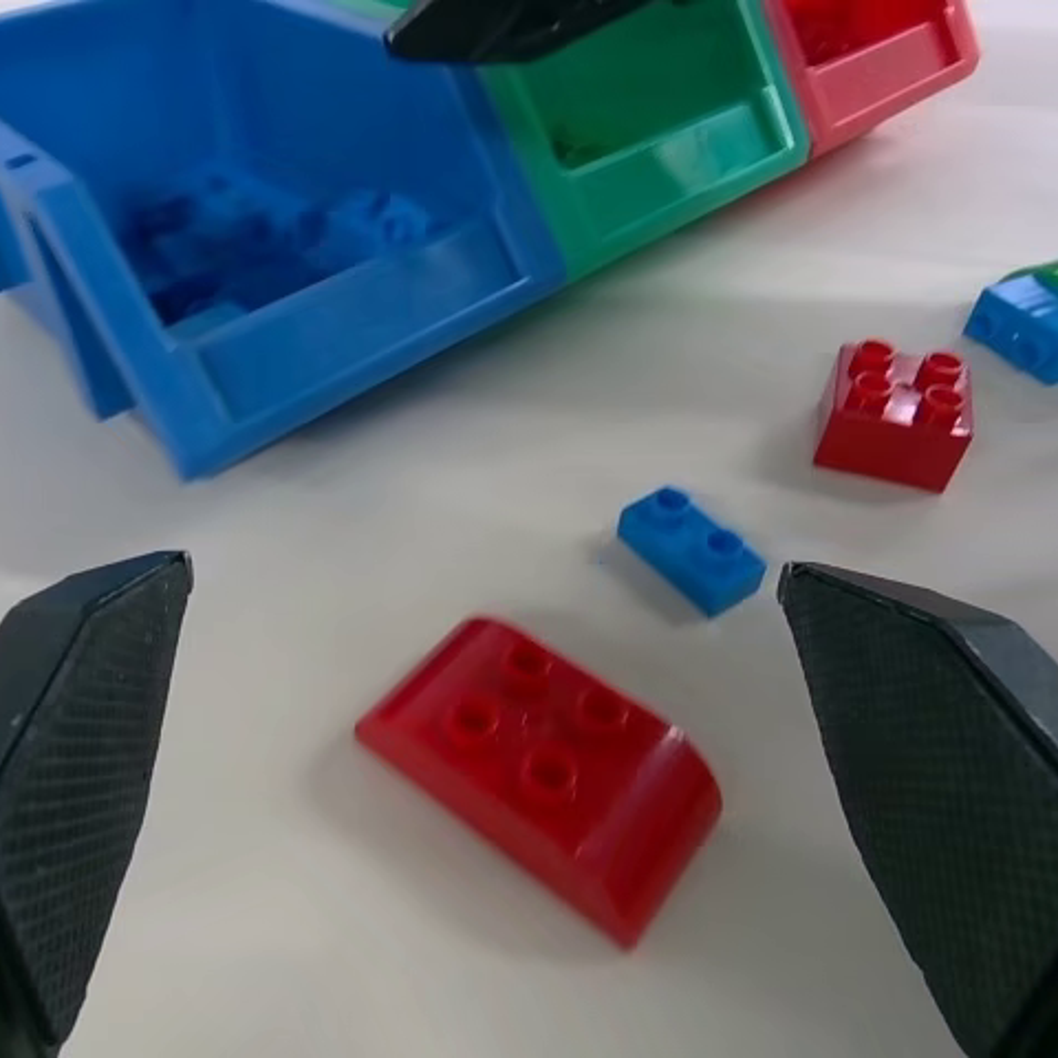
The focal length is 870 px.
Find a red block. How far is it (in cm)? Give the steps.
Position in the image: (598, 794)
Endpoints: (426, 661), (685, 863)
Size in pixels = √((685 − 426)² + (863 − 661)²) = 328 px
Actual size ≈ 6.0 cm
Depth = focal length × actual size / size in pixels = 870 × 6.0 / 328 = 15.9 cm
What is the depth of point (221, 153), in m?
0.310
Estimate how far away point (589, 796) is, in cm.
14.9
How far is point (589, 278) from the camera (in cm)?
29.8
